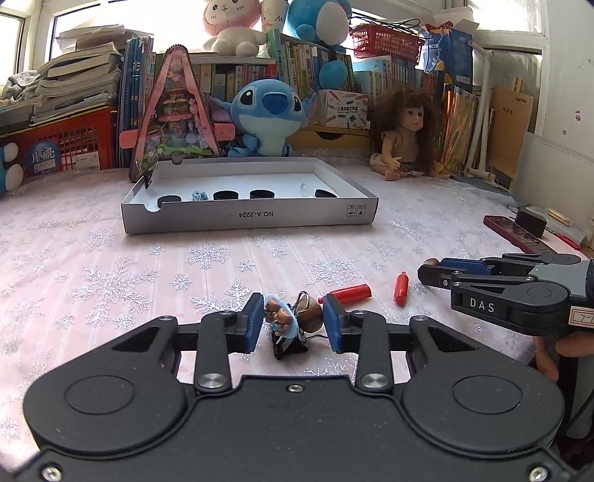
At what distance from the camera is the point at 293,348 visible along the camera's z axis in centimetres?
16.1

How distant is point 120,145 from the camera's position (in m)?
0.438

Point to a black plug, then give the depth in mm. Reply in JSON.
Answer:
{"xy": [531, 222], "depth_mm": 391}

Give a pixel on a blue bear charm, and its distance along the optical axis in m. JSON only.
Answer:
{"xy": [278, 318], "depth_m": 0.139}

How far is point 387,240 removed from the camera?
313 mm

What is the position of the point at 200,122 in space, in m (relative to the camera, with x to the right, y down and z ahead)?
(-0.173, -0.203, 0.455)

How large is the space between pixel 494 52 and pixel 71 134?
1256 mm

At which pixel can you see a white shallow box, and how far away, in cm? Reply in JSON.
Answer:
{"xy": [248, 219], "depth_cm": 29.6}

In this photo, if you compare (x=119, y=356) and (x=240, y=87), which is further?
(x=240, y=87)

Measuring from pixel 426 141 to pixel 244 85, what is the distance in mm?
456

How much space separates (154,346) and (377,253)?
0.253m

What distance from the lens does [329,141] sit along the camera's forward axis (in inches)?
25.68

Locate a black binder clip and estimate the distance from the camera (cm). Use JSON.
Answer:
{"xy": [290, 342], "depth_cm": 15.4}

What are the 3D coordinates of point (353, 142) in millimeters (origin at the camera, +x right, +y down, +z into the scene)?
(149, -232, 672)

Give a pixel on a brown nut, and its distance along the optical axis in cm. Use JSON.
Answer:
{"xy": [310, 315], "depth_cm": 15.0}

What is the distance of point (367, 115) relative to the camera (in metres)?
0.664

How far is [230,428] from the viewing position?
1.75 inches

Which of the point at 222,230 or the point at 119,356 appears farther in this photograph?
the point at 222,230

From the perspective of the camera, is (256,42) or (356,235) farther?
(256,42)

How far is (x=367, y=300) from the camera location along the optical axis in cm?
21.4

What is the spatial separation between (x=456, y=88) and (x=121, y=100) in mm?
902

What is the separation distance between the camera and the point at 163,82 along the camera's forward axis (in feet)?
1.264
